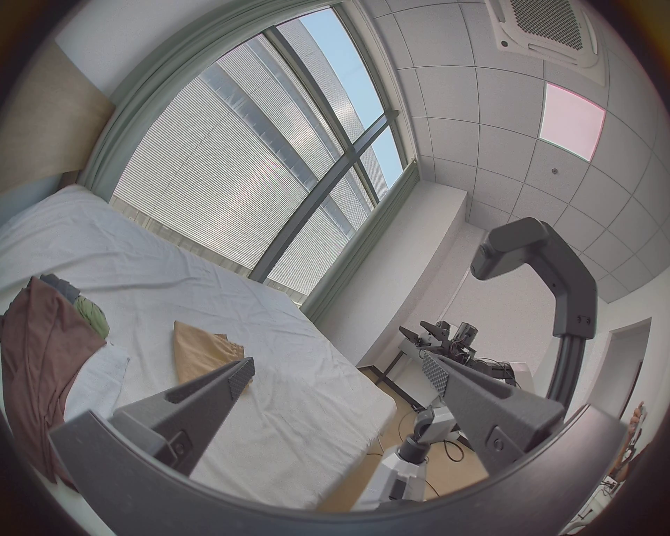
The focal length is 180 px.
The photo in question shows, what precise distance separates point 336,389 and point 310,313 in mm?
1425

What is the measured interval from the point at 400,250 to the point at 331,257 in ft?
3.053

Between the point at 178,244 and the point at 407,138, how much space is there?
2929 millimetres

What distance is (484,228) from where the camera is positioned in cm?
254.9

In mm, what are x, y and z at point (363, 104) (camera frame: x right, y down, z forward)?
(315, -1839, 1581)

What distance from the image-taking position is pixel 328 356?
115.1 centimetres

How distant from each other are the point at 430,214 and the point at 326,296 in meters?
1.872

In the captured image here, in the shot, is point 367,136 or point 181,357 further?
point 367,136

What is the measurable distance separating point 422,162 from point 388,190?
0.786 metres

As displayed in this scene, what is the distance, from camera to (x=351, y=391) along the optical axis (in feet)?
2.882

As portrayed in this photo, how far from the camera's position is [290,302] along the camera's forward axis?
1743 mm

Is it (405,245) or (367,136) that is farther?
(405,245)

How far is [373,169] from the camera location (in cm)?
210.8

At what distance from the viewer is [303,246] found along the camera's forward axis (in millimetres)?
1862

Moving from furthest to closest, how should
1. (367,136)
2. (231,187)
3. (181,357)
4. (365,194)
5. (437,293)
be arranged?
(437,293) > (365,194) > (367,136) > (231,187) > (181,357)

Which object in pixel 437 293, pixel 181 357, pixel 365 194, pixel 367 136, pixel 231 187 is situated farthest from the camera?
pixel 437 293

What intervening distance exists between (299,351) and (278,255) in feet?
3.183

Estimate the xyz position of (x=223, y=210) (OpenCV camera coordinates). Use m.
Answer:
(-0.861, -0.447, 1.224)

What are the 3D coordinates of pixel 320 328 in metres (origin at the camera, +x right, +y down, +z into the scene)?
(-0.195, 0.800, 2.351)

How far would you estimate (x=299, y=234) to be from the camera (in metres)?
1.771

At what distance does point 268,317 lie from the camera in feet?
3.617

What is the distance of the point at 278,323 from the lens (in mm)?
1123

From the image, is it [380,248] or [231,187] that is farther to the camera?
[380,248]
